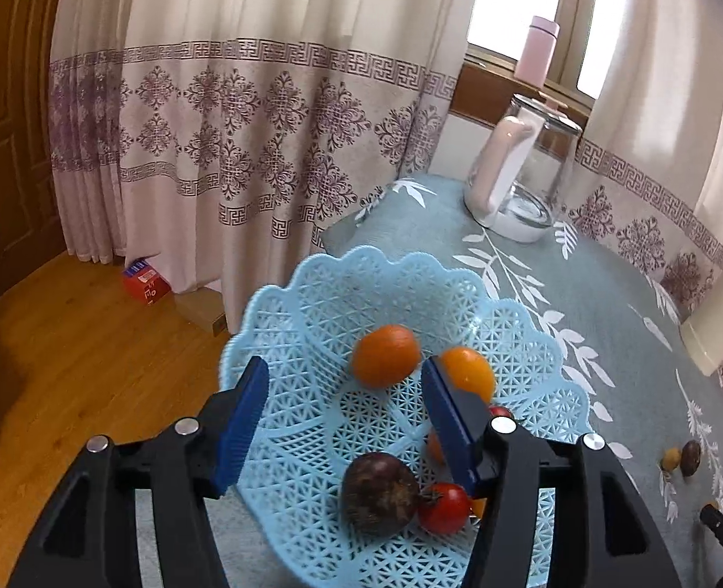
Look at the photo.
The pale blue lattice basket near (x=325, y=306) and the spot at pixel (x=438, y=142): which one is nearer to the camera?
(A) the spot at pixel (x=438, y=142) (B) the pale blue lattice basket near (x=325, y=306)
(B) the pale blue lattice basket near (x=325, y=306)
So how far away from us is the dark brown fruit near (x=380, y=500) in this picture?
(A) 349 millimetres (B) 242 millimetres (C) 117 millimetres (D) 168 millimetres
(C) 117 millimetres
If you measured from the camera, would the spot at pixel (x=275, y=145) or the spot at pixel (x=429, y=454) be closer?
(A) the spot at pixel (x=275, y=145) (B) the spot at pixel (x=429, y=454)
(B) the spot at pixel (x=429, y=454)
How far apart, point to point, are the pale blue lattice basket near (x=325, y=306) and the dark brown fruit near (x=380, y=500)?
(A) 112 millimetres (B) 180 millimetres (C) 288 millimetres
(A) 112 millimetres
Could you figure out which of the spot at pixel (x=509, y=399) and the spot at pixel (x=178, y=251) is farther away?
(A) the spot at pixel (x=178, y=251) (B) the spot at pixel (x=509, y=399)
(A) the spot at pixel (x=178, y=251)
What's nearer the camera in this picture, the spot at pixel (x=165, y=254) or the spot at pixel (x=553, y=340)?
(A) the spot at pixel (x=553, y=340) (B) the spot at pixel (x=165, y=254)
(A) the spot at pixel (x=553, y=340)
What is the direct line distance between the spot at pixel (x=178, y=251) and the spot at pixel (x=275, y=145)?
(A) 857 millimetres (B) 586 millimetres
(B) 586 millimetres
